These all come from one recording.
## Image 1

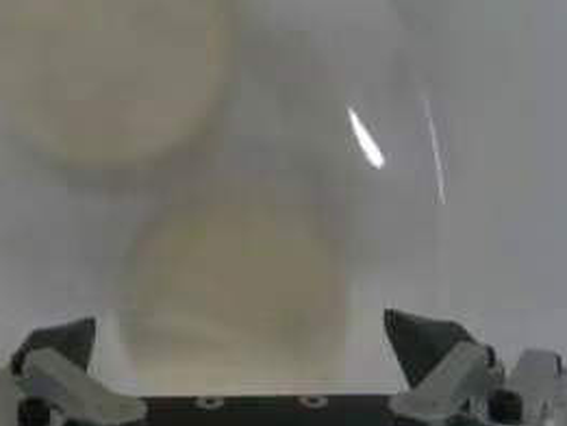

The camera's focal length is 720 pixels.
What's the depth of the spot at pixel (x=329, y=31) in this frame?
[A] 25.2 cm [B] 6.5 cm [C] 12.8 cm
A
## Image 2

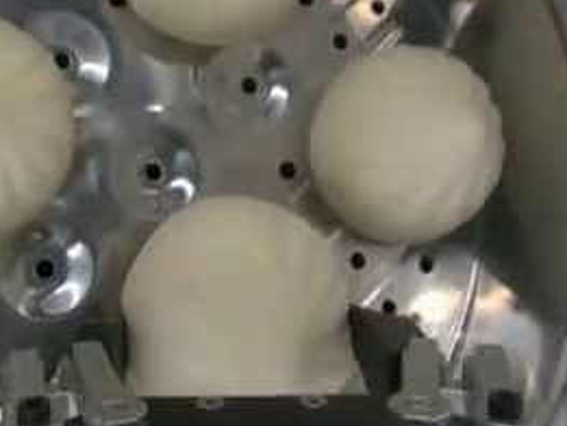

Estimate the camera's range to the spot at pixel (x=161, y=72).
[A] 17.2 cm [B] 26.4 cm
B
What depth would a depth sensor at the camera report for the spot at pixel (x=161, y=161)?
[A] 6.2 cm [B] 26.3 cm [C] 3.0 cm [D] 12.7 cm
B
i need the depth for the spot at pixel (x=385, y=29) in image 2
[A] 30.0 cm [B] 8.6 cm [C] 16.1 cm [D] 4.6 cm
A
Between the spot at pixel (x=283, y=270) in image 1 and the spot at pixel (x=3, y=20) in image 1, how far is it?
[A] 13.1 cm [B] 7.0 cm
A
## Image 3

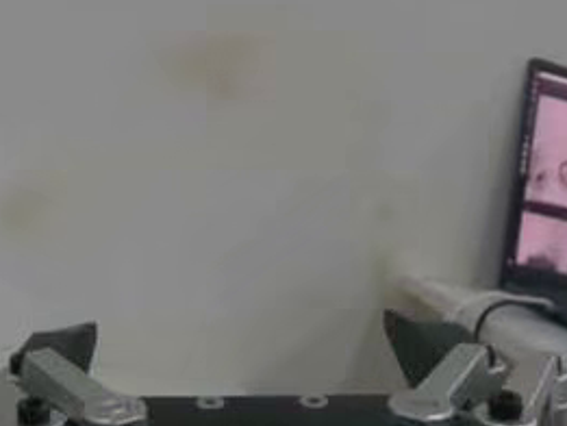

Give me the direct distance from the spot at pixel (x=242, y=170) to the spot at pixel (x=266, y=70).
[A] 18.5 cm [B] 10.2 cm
B
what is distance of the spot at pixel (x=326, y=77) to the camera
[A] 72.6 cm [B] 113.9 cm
A
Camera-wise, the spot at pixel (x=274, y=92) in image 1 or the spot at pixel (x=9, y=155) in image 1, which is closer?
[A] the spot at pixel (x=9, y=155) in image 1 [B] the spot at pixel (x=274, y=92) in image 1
A
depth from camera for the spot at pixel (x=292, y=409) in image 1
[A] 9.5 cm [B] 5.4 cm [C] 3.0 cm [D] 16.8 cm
D
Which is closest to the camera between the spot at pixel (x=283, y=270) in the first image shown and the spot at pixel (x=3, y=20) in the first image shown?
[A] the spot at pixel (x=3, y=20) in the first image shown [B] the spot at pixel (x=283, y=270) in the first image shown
A
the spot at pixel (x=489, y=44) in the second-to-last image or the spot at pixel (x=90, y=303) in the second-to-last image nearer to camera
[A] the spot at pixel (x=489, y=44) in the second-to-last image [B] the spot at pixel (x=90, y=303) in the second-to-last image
B
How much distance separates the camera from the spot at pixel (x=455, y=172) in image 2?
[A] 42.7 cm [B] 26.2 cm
B
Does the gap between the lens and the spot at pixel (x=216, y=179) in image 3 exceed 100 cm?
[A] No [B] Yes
A
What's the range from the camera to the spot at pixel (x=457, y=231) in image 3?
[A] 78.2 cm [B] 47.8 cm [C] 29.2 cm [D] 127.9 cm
A
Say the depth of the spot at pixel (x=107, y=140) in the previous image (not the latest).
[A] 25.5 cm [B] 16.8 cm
A
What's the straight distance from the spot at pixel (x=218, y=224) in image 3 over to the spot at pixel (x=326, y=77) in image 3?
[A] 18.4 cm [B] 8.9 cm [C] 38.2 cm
A
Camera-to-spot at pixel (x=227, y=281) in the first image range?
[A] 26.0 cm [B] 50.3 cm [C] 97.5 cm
A
